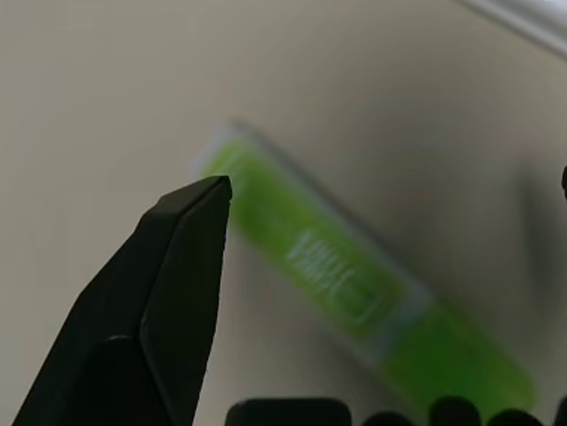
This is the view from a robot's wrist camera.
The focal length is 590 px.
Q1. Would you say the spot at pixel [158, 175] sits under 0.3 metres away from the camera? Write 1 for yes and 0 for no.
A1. 1

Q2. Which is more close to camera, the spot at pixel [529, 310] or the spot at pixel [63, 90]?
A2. the spot at pixel [529, 310]

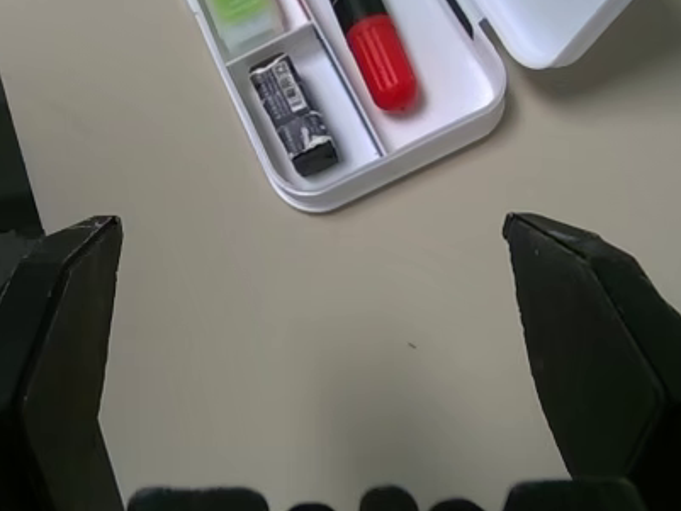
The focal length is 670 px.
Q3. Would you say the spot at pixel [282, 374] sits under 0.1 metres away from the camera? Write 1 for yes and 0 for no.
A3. 0

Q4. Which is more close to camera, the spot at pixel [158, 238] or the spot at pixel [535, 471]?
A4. the spot at pixel [535, 471]

